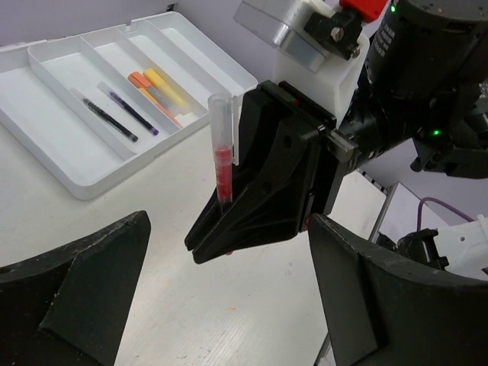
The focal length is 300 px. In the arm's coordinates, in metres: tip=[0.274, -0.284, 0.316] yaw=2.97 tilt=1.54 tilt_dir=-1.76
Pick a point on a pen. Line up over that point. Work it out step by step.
Pen: pixel (222, 163)
Going straight down, the gripper lands at: (142, 332)
Offset right in the picture ≈ -0.004 m
Offset up in the picture ≈ 0.036 m
Picture right, in the arm's axes = (cos(yaw), sin(yaw)) = (cos(2.97), sin(2.97)) = (-0.985, 0.171)
Picture up, in the arm's axes = (-sin(yaw), cos(yaw)) = (-0.171, -0.985)
Move = offset right × picture right + offset up × picture up = -0.004 × (-0.985, 0.171) + 0.036 × (-0.171, -0.985) = (-0.002, -0.036) m
Goal = tip + move = (0.274, -0.284) + (-0.002, -0.036) = (0.272, -0.320) m
Length of the move = √((-0.002)² + (-0.036)²) = 0.036 m
Lined up already (within 0.02 m)? 0.036 ≥ 0.02, so no
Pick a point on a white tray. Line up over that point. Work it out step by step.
White tray: pixel (46, 130)
Going straight down, the gripper lands at: (142, 332)
Offset right in the picture ≈ -0.200 m
Offset up in the picture ≈ 0.265 m
Picture right, in the arm's axes = (cos(yaw), sin(yaw)) = (cos(2.97), sin(2.97)) = (-0.985, 0.171)
Picture up, in the arm's axes = (-sin(yaw), cos(yaw)) = (-0.171, -0.985)
Move = offset right × picture right + offset up × picture up = -0.200 × (-0.985, 0.171) + 0.265 × (-0.171, -0.985) = (0.152, -0.295) m
Goal = tip + move = (0.274, -0.284) + (0.152, -0.295) = (0.426, -0.579) m
Length of the move = √(0.152² + (-0.295)²) = 0.332 m
Lined up already (within 0.02 m)? 0.332 ≥ 0.02, so no
